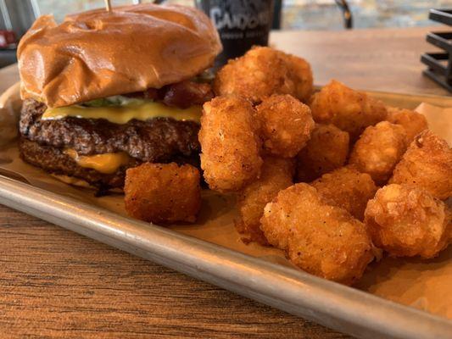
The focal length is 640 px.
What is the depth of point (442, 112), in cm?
35.8
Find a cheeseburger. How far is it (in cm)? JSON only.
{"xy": [114, 90], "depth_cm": 31.0}
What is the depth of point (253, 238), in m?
0.286
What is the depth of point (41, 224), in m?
0.304
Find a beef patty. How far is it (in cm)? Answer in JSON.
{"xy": [103, 141], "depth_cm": 32.1}
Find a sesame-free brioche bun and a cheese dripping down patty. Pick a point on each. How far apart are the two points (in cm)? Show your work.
Sesame-free brioche bun: pixel (114, 52), depth ≈ 30.8 cm
Cheese dripping down patty: pixel (124, 111), depth ≈ 33.0 cm
Gap in the image plane ≈ 2.6 cm
Depth gap = 33.0 - 30.8 = 2.2 cm
Total distance = √(gap in the image plane² + depth gap²) = √(2.6² + 2.2²) = 3.4 cm
